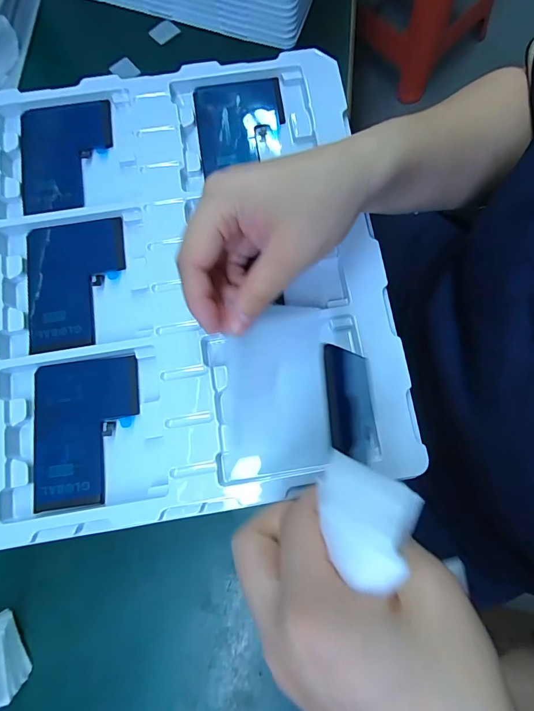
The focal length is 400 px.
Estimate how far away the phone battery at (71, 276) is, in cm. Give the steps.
Edges: (75, 223), (75, 348)
Physical size ~ 8.6 cm
Apparent size = 348 - 223 = 125 px
Depth = focal length * physical size / apparent size = 400 * 8.6 / 125 = 27.5 cm
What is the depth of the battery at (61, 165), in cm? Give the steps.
Edges: (65, 104), (65, 210)
Physical size ~ 7.8 cm
Apparent size = 210 - 104 = 106 px
Depth = focal length * physical size / apparent size = 400 * 7.8 / 106 = 29.4 cm
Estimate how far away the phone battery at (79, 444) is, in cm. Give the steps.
Edges: (83, 360), (83, 507)
Physical size ~ 9.4 cm
Apparent size = 507 - 360 = 147 px
Depth = focal length * physical size / apparent size = 400 * 9.4 / 147 = 25.6 cm
